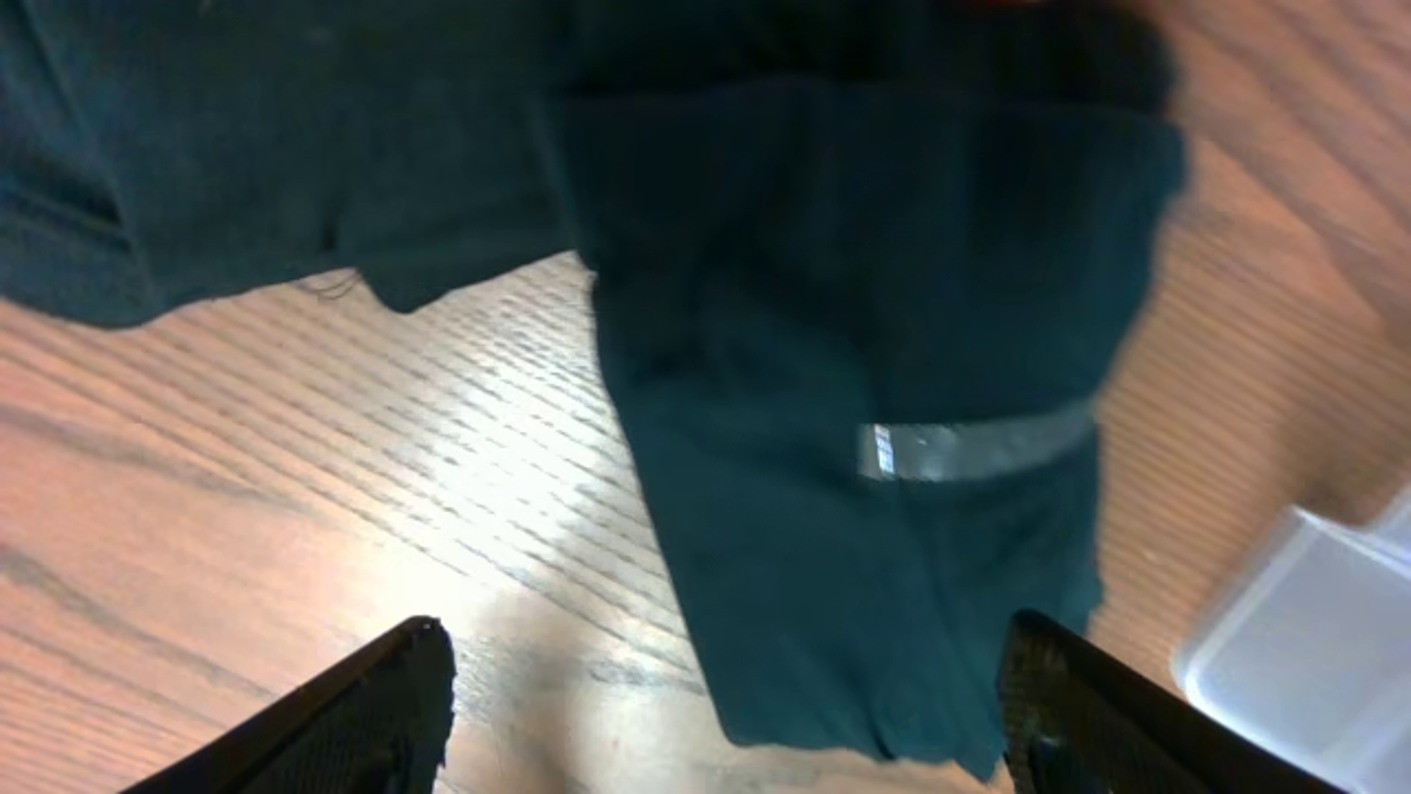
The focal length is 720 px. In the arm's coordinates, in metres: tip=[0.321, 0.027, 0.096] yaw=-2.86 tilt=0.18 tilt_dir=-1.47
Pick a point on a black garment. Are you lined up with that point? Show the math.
Black garment: at (854, 184)
Spot straight below the gripper: (696, 453)
Gap right in the picture ≈ 0.030 m
Gap up in the picture ≈ 0.060 m
Picture right, in the arm's axes = (cos(yaw), sin(yaw)) = (cos(-2.86), sin(-2.86)) = (-0.961, -0.278)
Picture up, in the arm's axes = (-sin(yaw), cos(yaw)) = (0.278, -0.961)
Move = gap right × picture right + gap up × picture up = 0.030 × (-0.961, -0.278) + 0.060 × (0.278, -0.961) = (-0.012, -0.066) m
New position = tip + move = (0.321, 0.027) + (-0.012, -0.066) = (0.309, -0.039) m
Length of the move = √((-0.012)² + (-0.066)²) = 0.067 m
Lined up (within 0.02 m)? 0.067 ≥ 0.02, so no
